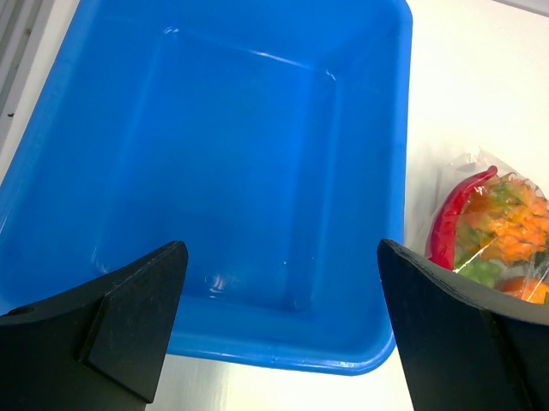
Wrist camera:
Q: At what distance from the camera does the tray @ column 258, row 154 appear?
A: About 409 millimetres.
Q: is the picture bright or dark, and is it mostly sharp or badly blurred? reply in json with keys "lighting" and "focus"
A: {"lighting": "bright", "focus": "mostly sharp"}
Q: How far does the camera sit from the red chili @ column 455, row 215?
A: The camera is 375 millimetres from the red chili @ column 455, row 215.
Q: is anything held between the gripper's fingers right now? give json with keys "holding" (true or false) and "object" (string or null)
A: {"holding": false, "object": null}
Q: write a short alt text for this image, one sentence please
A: two dark gripper fingers over an empty blue bin, with a clear bag of colorful items on the white surface to the right.
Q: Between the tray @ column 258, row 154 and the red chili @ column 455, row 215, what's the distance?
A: roughly 237 millimetres
